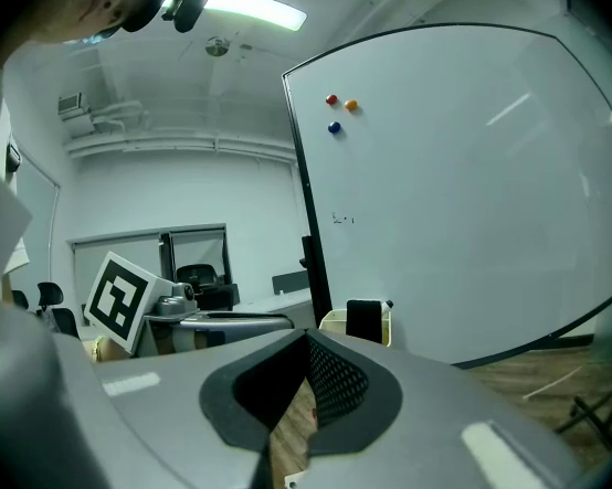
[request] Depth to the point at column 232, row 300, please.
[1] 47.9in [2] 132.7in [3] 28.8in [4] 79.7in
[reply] [1]
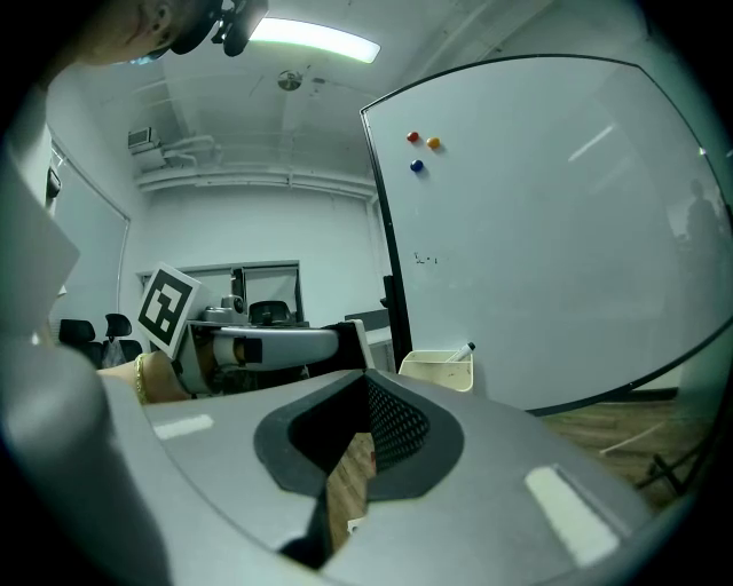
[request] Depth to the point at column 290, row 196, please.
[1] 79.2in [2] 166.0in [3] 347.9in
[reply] [1]
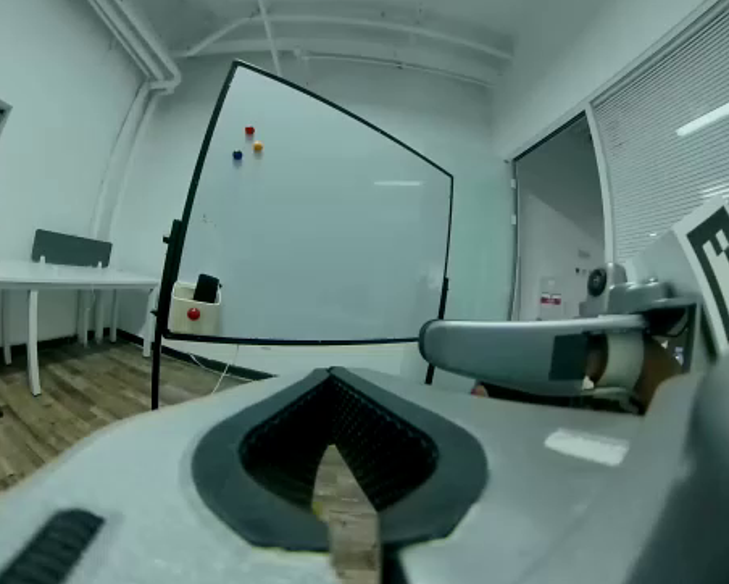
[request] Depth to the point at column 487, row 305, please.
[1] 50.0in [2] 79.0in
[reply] [2]
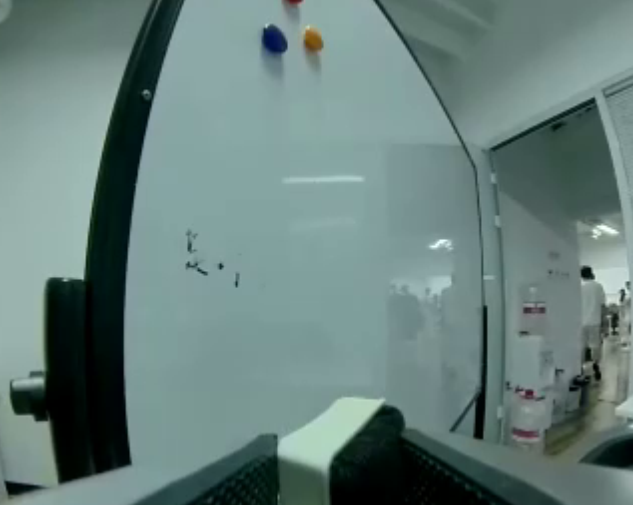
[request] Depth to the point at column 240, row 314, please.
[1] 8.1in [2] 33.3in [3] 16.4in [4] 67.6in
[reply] [1]
